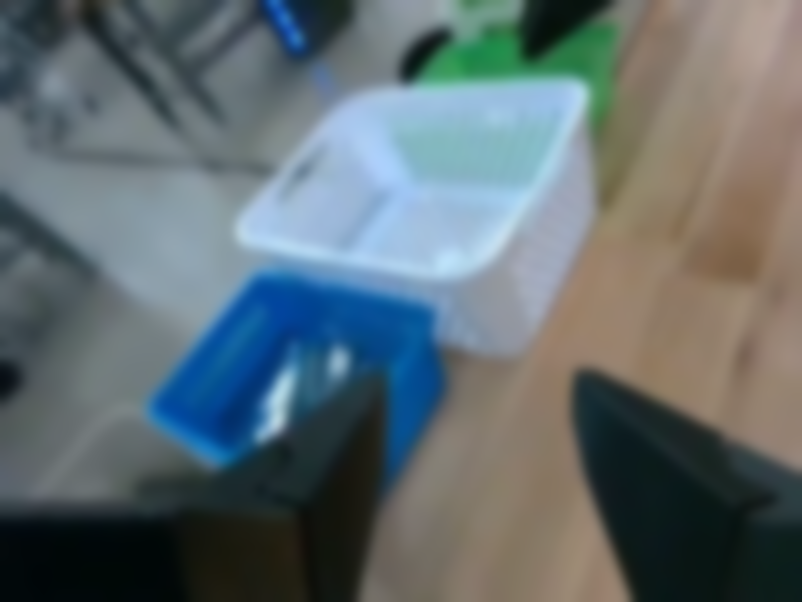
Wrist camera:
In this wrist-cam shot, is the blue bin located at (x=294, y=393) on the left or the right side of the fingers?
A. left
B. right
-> A.
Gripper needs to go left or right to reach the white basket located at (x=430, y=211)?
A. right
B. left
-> B.
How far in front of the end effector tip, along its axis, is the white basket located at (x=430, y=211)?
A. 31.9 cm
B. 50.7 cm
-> A.
